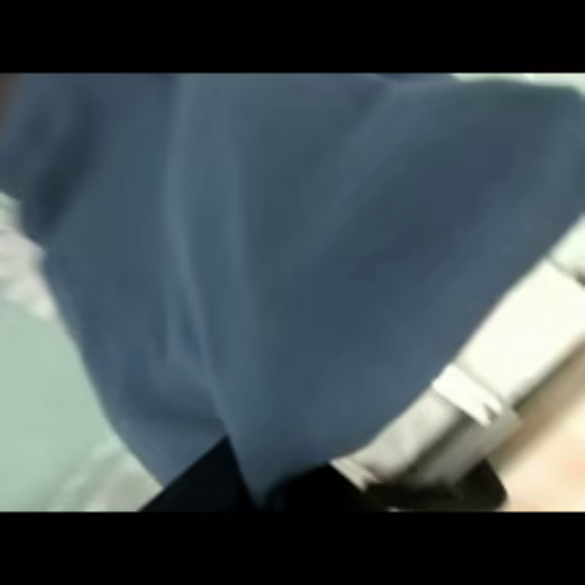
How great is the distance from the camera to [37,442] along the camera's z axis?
0.496 metres

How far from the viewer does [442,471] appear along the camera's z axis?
0.536 m

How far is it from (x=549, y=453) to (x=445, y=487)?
98 millimetres

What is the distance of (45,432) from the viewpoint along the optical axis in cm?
49.4

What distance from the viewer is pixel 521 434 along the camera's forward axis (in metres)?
0.532

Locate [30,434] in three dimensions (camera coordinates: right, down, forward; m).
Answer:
(-0.184, 0.091, 0.494)

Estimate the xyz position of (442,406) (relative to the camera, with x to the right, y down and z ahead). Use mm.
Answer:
(163, 70, 517)

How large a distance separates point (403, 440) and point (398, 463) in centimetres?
2.3

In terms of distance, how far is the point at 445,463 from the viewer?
0.535m

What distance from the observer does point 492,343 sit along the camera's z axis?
0.499 metres

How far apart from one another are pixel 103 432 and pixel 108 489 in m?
0.055

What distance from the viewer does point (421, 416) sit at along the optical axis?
0.519 metres

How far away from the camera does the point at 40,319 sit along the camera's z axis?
0.463 meters

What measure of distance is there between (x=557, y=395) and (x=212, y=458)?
0.453 meters

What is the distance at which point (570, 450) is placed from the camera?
540 mm

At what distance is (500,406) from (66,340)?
1.212 feet

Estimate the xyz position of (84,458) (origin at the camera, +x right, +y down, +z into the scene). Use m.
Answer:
(-0.142, 0.112, 0.504)

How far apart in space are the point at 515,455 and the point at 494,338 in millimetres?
120
